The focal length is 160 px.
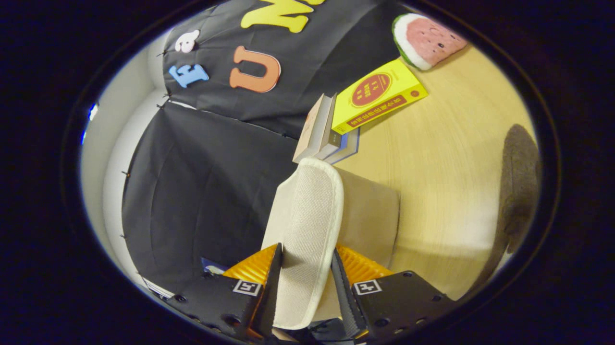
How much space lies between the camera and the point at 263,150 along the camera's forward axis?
1040 millimetres

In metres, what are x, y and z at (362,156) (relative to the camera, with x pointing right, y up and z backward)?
(0.135, 0.057, -0.393)

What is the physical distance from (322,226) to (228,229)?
997 mm

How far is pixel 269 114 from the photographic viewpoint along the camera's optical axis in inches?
36.27

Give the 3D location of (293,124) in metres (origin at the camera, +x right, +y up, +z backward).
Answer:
(-0.118, 0.386, -0.977)

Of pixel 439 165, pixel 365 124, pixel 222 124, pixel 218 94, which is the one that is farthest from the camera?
pixel 222 124

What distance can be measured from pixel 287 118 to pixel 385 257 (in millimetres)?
969

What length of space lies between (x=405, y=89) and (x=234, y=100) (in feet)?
3.331

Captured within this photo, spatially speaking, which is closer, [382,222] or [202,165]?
[382,222]

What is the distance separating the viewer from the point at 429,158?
20.4cm

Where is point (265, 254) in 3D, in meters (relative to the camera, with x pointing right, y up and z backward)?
(-0.038, -0.074, -0.106)

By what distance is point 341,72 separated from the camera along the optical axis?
52.9 cm

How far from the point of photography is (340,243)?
0.133 m

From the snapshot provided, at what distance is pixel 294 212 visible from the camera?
0.427ft

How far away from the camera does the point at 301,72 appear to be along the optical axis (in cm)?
57.2

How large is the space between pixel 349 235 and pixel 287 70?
2.619ft

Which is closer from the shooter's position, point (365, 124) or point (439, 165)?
point (439, 165)

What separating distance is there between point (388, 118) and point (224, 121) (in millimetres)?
1136

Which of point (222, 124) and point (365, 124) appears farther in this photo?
point (222, 124)

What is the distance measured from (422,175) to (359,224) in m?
0.155

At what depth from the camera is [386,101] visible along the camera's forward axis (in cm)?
27.3

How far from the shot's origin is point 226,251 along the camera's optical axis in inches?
31.35

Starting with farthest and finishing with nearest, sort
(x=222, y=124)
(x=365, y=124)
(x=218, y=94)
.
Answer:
1. (x=222, y=124)
2. (x=218, y=94)
3. (x=365, y=124)
